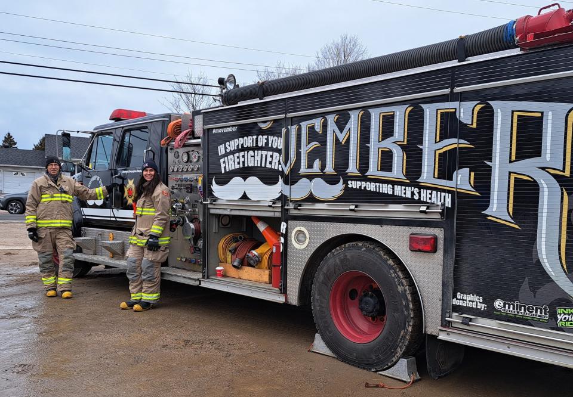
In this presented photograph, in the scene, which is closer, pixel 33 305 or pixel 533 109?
pixel 533 109

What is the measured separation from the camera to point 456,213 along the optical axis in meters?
3.55

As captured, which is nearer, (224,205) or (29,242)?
(224,205)

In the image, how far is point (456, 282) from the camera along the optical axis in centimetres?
354

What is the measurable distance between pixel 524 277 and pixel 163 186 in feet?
15.0

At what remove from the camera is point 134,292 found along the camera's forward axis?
633 cm

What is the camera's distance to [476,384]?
3902 millimetres

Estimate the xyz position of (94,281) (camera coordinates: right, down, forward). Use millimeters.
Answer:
(-3501, 1519, 8461)

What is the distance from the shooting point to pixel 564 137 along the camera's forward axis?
305 centimetres

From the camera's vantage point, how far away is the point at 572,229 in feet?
9.86

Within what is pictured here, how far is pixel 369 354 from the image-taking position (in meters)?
4.06

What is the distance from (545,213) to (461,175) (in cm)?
64

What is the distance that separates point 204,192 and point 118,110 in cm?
307

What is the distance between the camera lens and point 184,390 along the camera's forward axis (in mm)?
3721

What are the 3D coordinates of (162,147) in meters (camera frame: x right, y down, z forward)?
(-1.81, -0.74, 6.75)

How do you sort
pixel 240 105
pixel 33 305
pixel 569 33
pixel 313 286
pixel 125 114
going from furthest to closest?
pixel 125 114 → pixel 33 305 → pixel 240 105 → pixel 313 286 → pixel 569 33

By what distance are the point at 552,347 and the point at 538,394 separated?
90 centimetres

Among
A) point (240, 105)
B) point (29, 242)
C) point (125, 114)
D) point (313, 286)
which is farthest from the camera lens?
point (29, 242)

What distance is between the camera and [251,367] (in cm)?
423

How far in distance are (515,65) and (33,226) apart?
6648 millimetres

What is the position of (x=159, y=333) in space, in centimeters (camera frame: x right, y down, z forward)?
(-144, 153, 525)

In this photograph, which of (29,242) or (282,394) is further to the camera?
(29,242)

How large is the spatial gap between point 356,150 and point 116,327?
11.5ft
